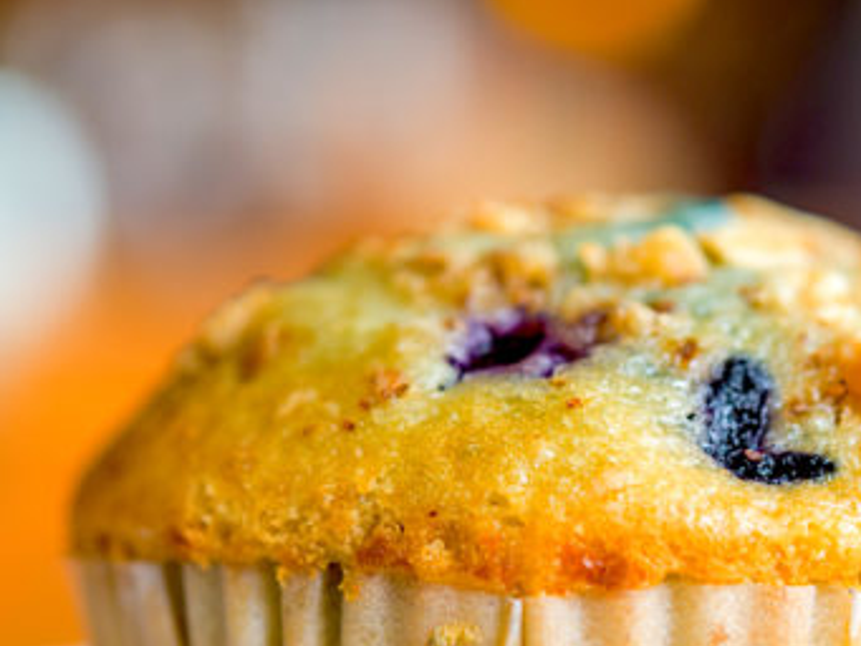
Prompt: Report the point-to-point distance between the muffin crust seen at (612, 417) and the muffin seen at (612, 629). Answer in a sentence.
Response: A straight line from the muffin crust seen at (612, 417) to the muffin seen at (612, 629) would be 0.6 inches long.

Prompt: From where this photo was taken, how far away is the point at (746, 251)? Answer in a sentence.
Response: The point at (746, 251) is at a depth of 7.3 inches.

Prompt: Based on this photo, what's the distance between the blueberry seen at (521, 344) and the point at (266, 642)? Answer in a sentence.
Response: The point at (266, 642) lies at a distance from the blueberry seen at (521, 344) of about 1.1 inches.

Prompt: How far is the point at (720, 478) to the point at (819, 556)? Answer in a sentence.
Response: The point at (720, 478) and the point at (819, 556) are 0.3 inches apart.

Prompt: Find the depth of the muffin seen at (612, 629). Answer in a sentence.
Response: Looking through the camera, the muffin seen at (612, 629) is about 6.4 inches away.

Prompt: Give the depth of the muffin crust relative to the camera. Answer in a sentence.
Response: The image puts the muffin crust at a depth of 6.6 inches.

Prompt: Estimate how far from the lens the blueberry seen at (521, 344) is. Answer in a sentence.
Response: The estimated depth of the blueberry seen at (521, 344) from the camera is 7.0 inches.

